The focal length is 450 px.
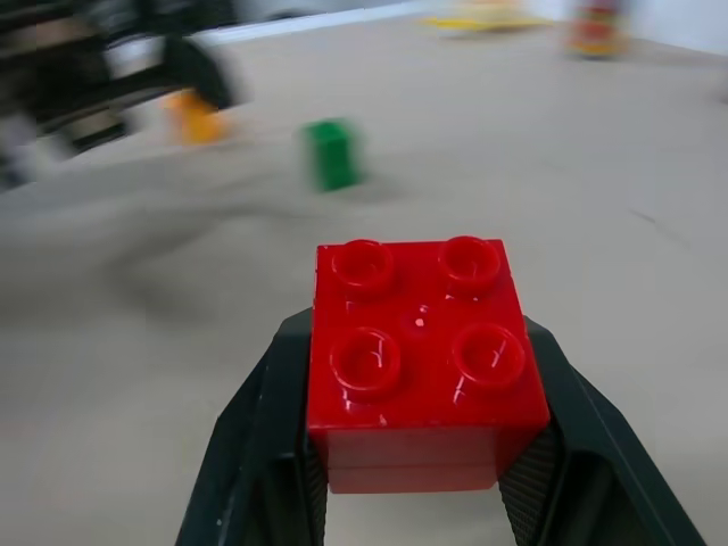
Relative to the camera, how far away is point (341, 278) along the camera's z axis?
0.069 meters

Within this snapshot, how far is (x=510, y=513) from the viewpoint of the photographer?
2.92 inches

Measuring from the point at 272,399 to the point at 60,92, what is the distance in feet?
0.598

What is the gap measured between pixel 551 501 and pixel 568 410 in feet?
0.041

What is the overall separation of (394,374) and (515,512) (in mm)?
35

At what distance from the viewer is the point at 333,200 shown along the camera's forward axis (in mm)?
294

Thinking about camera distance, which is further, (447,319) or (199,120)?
(199,120)

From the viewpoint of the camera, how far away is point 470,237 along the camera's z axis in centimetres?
7.3

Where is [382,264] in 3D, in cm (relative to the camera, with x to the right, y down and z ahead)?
(0.4, -0.1, 7.2)

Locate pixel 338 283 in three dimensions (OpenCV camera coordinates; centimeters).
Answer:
(-0.3, 0.2, 7.0)

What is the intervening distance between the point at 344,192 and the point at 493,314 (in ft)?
0.792

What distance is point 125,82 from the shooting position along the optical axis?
0.643 feet

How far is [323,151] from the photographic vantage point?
29.1cm

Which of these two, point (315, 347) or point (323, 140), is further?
point (323, 140)

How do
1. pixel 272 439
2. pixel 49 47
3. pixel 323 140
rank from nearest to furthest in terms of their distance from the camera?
pixel 272 439
pixel 49 47
pixel 323 140

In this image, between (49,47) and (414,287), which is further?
(49,47)

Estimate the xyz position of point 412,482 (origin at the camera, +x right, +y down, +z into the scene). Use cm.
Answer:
(0.9, 3.7, 7.8)

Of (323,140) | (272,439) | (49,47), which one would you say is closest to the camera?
(272,439)

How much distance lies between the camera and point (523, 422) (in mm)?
60

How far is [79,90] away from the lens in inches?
7.25

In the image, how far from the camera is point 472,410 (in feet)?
0.198
